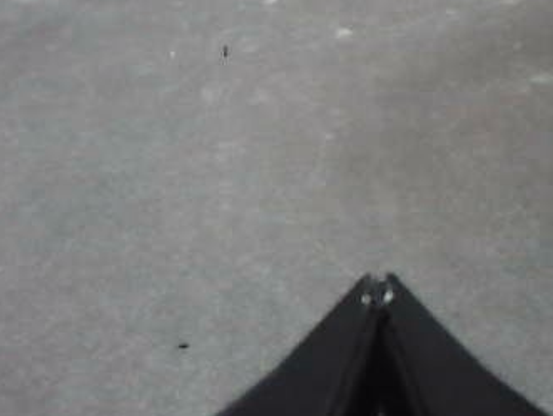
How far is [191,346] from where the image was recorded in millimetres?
285

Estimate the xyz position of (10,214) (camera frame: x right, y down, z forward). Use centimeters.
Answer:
(-11.8, 0.2, 36.4)

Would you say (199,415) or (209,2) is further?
(209,2)

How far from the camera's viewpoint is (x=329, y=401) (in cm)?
8.8

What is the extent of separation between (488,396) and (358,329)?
24 millimetres

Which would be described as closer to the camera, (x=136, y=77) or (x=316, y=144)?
(x=316, y=144)

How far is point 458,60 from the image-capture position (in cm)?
43.2

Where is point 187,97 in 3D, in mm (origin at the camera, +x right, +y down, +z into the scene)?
(-50, -62, 434)

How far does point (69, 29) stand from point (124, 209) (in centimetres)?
22.6

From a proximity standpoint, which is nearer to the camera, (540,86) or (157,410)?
(157,410)

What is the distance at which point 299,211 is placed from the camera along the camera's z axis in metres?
0.338

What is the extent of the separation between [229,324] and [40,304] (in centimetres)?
7.7

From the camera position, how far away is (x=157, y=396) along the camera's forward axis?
0.883 ft

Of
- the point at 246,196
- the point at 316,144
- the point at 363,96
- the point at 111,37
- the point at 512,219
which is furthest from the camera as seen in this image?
the point at 111,37

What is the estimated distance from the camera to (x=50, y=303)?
31.4 centimetres

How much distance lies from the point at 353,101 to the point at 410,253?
12.9 cm

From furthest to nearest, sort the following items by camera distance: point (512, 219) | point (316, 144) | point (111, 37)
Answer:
point (111, 37) → point (316, 144) → point (512, 219)

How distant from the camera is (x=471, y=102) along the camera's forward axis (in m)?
0.393

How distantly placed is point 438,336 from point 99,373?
0.199 m

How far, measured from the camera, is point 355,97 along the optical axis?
413mm

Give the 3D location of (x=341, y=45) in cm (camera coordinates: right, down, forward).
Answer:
(4.0, -10.1, 46.4)

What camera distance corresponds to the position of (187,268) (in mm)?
319

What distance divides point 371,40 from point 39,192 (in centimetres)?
21.4
